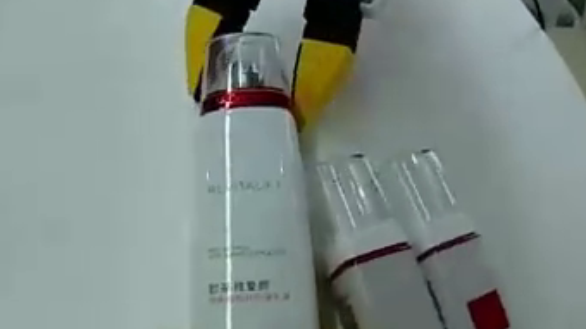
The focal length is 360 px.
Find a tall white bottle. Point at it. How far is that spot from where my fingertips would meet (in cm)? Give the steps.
Where the fingertips would meet: pixel (241, 319), depth ≈ 12.4 cm
Tall white bottle: pixel (254, 290), depth ≈ 10.1 cm
Ahead = object depth − fingertip depth = 10.1 − 12.4 = -2.3 cm
Right of the fingertips ≈ 0.4 cm
Down from the fingertips ≈ -1.9 cm
Total distance = √(ahead² + right² + down²) = √((-2.3)² + 0.4² + (-1.9)²) = 3.0 cm
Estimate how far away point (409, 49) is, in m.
0.207
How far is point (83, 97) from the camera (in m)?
0.201
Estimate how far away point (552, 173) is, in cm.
15.5
